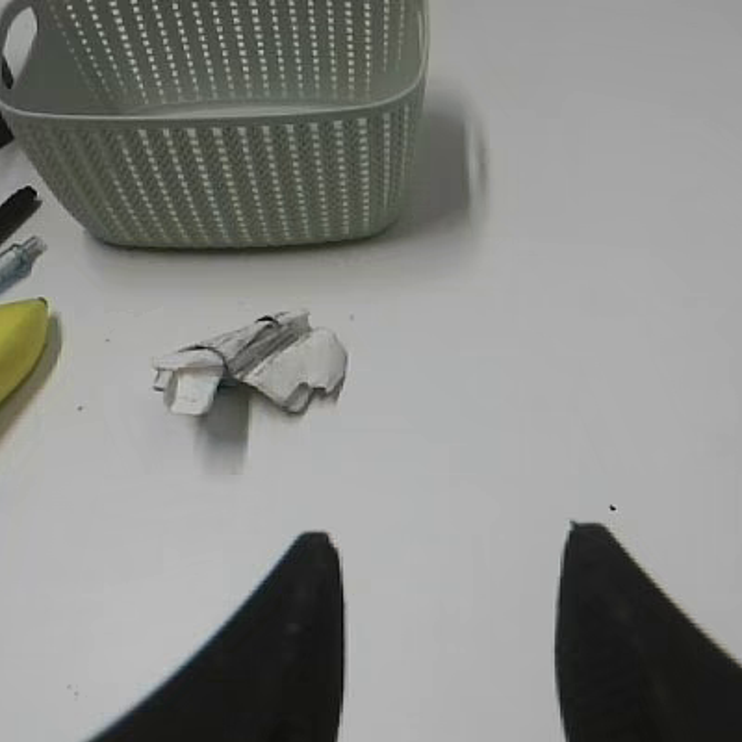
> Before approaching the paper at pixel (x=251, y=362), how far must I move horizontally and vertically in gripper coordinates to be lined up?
Left by 8.8 cm, down by 7.9 cm
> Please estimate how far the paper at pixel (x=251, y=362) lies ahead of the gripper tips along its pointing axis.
29.5 cm
